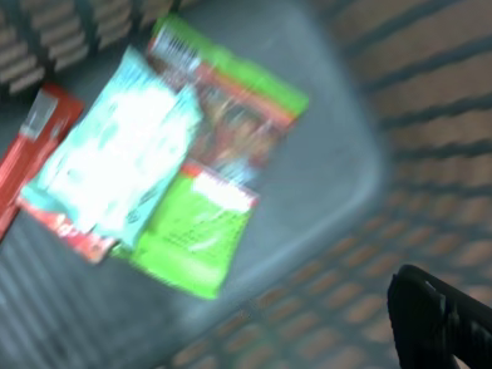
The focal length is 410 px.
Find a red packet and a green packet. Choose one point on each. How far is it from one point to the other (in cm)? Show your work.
Red packet: pixel (55, 111), depth ≈ 30.6 cm
Green packet: pixel (254, 106), depth ≈ 32.4 cm
Difference across the image ≈ 15.2 cm
Depth difference = 32.4 − 30.6 = 1.8 cm
Distance = √(difference across the image² + depth difference²) = √(15.2² + 1.8²) = 15.3 cm
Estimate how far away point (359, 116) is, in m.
0.35
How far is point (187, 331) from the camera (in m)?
0.32
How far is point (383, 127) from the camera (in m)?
0.34
